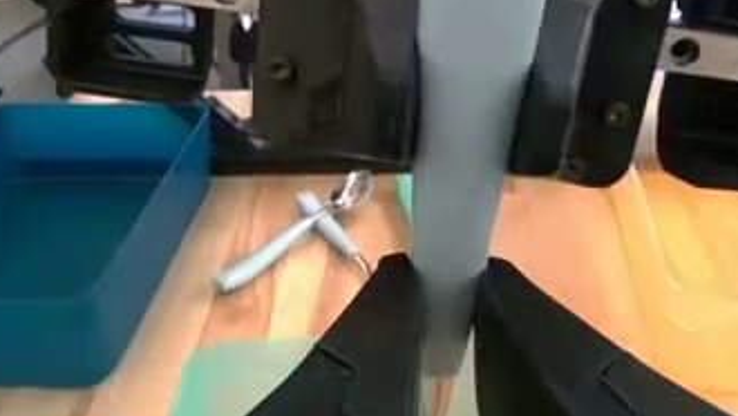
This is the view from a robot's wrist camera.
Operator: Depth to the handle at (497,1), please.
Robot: 7.4 centimeters
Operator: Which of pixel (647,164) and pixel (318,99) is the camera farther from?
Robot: pixel (647,164)
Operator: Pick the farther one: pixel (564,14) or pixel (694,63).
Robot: pixel (694,63)
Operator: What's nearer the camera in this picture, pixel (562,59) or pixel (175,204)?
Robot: pixel (562,59)
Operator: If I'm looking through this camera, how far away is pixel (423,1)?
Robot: 7.9 centimeters
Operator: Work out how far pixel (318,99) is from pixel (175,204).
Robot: 38.4 centimeters
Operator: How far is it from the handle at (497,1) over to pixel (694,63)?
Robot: 9.6 centimeters
